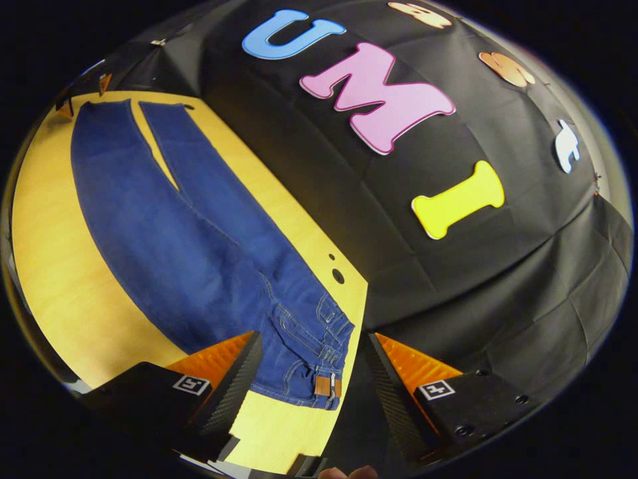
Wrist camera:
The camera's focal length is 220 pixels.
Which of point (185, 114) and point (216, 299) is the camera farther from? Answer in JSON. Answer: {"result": "point (185, 114)"}
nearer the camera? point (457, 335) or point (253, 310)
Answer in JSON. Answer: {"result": "point (253, 310)"}
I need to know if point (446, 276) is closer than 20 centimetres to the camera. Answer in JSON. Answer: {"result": false}
